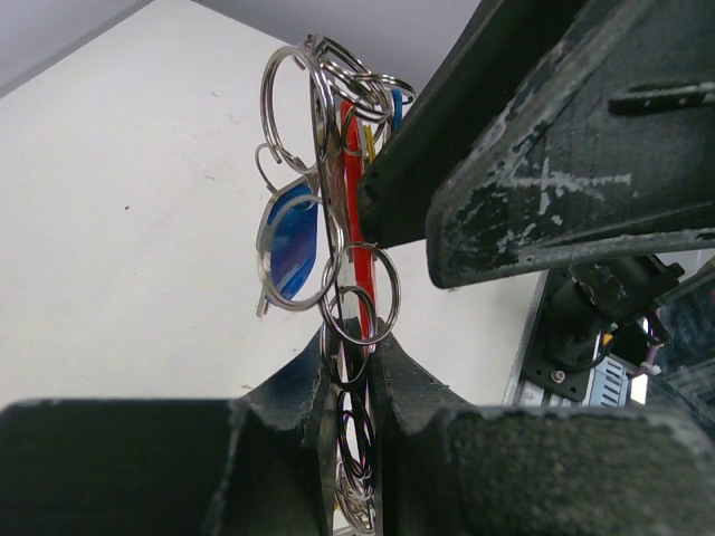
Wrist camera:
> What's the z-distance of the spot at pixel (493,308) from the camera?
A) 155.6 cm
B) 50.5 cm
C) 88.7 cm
B
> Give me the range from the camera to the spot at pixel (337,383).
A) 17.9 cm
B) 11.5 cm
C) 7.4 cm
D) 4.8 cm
B
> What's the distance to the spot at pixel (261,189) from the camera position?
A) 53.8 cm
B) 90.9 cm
A
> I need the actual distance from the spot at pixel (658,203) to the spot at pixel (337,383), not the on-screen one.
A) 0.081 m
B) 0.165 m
A
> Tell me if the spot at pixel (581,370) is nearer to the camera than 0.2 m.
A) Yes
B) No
B
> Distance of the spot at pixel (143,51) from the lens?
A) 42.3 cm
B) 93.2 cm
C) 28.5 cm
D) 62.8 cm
D
